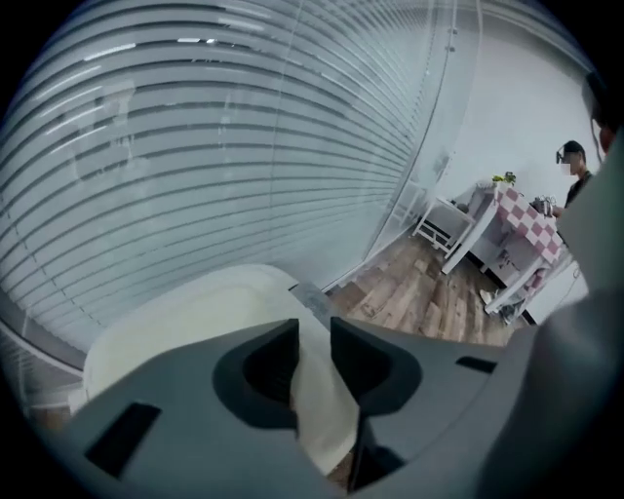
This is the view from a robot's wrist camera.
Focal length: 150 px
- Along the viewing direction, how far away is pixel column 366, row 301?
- Estimated at 61.7 centimeters.
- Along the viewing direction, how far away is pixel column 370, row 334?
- Estimated at 6.8 centimeters.
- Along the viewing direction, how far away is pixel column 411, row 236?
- Estimated at 112.8 centimeters.
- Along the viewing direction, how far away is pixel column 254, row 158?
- Estimated at 14.8 centimeters.
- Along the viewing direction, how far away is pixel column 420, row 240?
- Estimated at 111.1 centimeters.
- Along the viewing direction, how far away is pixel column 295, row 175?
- Estimated at 20.0 centimeters.
